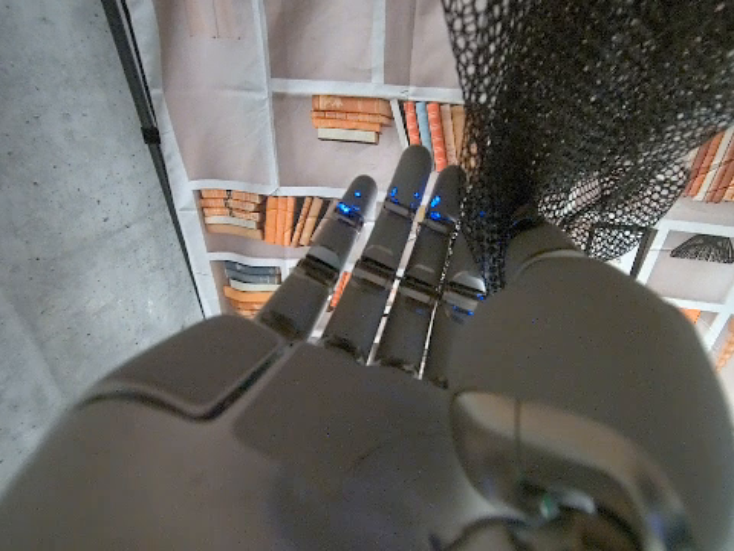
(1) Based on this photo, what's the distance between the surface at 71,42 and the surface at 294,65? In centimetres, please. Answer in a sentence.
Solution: Measured point to point, the surface at 71,42 and the surface at 294,65 are 37.8 cm apart.
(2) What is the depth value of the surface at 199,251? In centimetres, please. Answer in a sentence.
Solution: Seen from the camera, the surface at 199,251 lies at a depth of 75.1 cm.
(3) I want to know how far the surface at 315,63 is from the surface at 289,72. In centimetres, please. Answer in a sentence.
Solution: The direct distance between the surface at 315,63 and the surface at 289,72 works out to 4.4 cm.
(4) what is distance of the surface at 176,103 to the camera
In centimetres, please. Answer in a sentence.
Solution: Measured from the camera, the surface at 176,103 is 61.4 cm away.
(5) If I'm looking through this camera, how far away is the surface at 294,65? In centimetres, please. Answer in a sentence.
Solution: Along the camera's viewing axis, the surface at 294,65 is 55.2 cm out.
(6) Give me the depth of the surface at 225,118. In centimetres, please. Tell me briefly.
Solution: The surface at 225,118 is at a depth of 61.2 cm.
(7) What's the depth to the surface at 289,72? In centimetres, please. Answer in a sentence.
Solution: Looking through the camera, the surface at 289,72 is about 55.8 cm away.
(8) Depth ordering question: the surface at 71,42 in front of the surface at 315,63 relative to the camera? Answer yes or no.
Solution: No.
